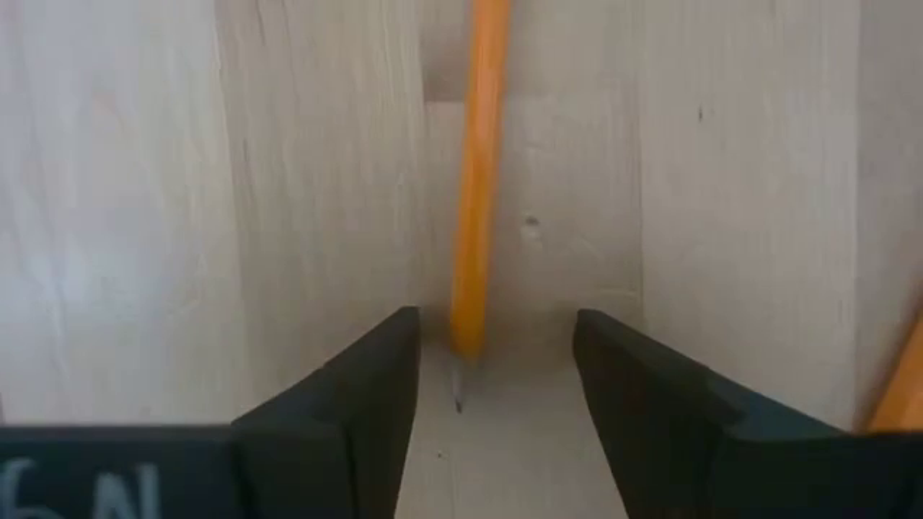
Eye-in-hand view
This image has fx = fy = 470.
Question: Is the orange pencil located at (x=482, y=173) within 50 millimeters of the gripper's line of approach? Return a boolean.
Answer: True

